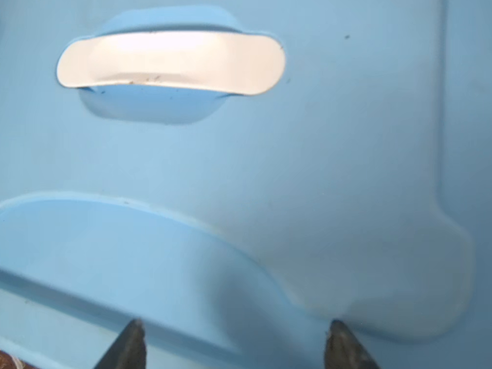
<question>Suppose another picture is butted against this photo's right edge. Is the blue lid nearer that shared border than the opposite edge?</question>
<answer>yes</answer>
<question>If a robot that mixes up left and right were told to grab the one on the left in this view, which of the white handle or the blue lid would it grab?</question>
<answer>the blue lid</answer>
